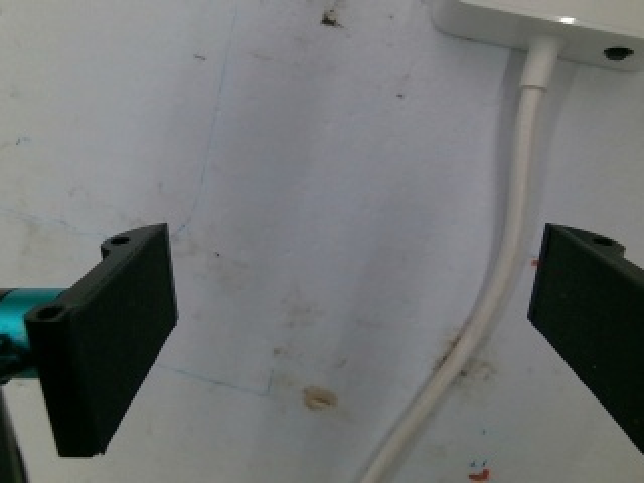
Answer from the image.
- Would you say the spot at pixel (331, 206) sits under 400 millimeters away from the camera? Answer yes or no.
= Yes.
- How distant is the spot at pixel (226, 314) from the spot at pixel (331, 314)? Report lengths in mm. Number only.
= 48
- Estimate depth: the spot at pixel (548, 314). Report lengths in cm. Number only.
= 10.8
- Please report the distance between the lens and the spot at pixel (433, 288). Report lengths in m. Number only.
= 0.189
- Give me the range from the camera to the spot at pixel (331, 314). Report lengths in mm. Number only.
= 195
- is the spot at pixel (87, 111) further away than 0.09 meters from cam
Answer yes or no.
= Yes.
